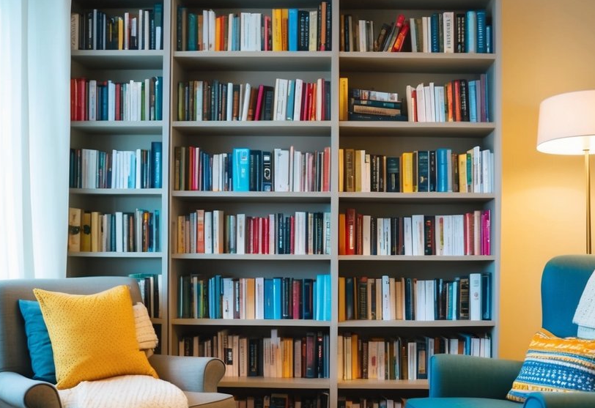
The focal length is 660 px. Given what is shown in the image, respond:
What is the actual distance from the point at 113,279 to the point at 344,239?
1077mm

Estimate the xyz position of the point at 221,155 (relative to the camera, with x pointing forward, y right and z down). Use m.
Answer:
(3.31, -0.37, -0.23)

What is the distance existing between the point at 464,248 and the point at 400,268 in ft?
1.33

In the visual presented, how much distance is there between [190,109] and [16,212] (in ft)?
3.10

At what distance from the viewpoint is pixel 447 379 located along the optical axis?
97.5 inches

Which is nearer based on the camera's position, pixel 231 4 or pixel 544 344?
pixel 544 344

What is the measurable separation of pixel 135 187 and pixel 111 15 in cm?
101

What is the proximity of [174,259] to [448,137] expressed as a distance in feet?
5.06

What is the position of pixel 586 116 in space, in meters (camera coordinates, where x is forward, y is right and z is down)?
(2.86, 1.27, -0.38)

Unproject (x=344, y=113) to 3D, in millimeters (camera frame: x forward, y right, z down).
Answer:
(3276, 230, -444)

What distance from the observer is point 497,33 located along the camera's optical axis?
10.3 ft

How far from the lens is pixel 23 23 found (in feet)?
9.88

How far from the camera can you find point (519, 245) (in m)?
3.47

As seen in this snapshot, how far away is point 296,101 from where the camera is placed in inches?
129

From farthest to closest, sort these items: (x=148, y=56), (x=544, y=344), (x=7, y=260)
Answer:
(x=148, y=56) > (x=7, y=260) > (x=544, y=344)

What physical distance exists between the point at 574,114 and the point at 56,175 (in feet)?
7.71

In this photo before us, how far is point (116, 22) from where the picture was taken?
11.2 ft

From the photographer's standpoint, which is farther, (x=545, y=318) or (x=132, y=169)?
(x=132, y=169)

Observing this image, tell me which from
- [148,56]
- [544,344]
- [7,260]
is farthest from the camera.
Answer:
[148,56]

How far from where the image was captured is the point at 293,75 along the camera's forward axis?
3.56 m

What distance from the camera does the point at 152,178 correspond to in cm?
331

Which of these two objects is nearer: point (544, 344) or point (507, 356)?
point (544, 344)

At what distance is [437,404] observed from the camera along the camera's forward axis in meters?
2.32
